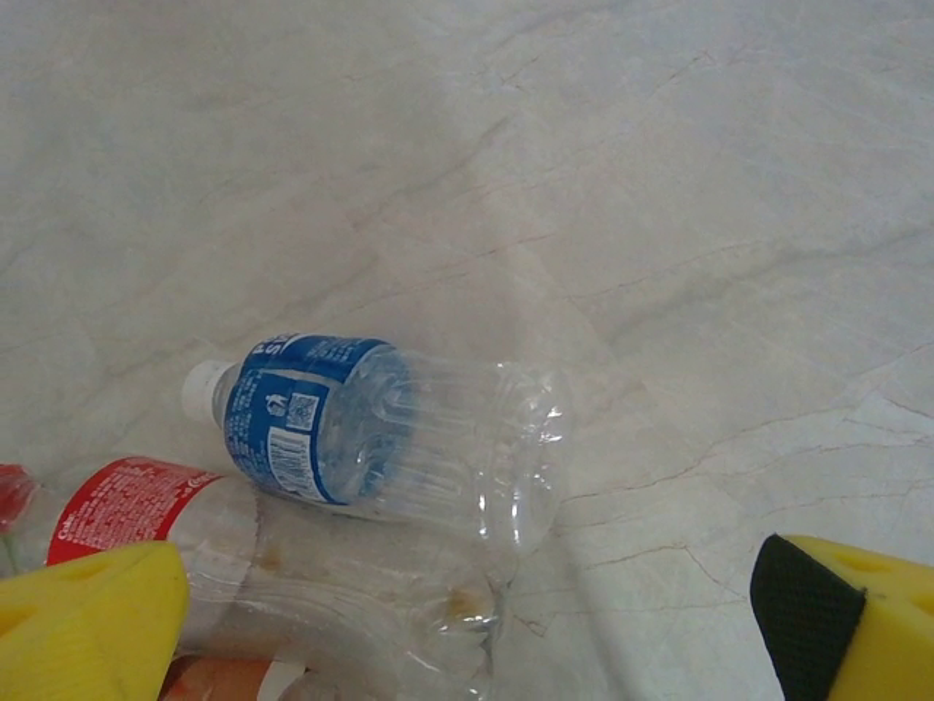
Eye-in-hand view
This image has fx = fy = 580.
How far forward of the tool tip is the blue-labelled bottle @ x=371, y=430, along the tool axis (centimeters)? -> 9.1 centimeters
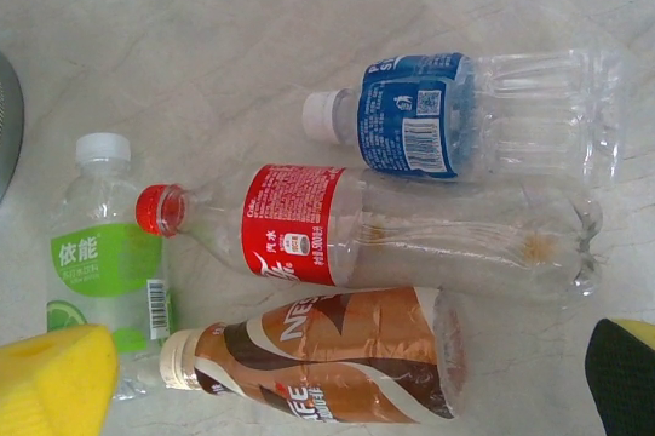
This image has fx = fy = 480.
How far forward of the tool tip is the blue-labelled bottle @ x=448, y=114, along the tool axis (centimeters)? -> 13.8 centimeters
